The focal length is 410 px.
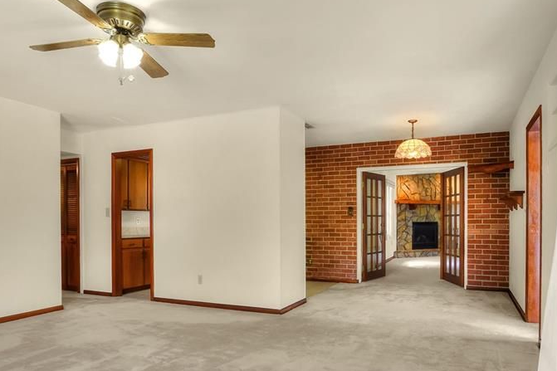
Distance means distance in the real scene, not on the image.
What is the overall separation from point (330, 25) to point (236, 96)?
1858 mm

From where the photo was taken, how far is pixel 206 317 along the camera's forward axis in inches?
184

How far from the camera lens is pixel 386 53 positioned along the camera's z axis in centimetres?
357

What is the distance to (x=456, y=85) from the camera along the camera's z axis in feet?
14.7

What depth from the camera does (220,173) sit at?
5414 mm

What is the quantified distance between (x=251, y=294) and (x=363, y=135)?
3.34 m

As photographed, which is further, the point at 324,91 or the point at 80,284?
the point at 80,284

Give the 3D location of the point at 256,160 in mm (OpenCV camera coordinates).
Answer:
(-291, -299, 5206)

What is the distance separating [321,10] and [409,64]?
4.29 feet

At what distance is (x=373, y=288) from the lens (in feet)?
22.6

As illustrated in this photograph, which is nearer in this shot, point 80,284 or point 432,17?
point 432,17

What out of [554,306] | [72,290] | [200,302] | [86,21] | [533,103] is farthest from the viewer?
[72,290]

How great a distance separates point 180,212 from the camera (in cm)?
560

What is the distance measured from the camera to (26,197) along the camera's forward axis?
15.7 ft

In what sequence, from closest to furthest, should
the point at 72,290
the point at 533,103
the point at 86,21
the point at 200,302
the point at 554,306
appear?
the point at 554,306 < the point at 86,21 < the point at 533,103 < the point at 200,302 < the point at 72,290

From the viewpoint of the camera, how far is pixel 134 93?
4515mm

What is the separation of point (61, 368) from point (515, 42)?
14.1 ft

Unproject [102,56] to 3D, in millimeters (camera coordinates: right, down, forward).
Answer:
(-1152, -833, 2711)

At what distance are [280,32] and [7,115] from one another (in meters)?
3.47

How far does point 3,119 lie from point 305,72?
343cm

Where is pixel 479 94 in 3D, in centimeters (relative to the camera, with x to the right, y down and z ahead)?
(218, -98, 481)

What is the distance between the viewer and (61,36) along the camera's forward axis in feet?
10.1

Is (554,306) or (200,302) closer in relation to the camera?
(554,306)
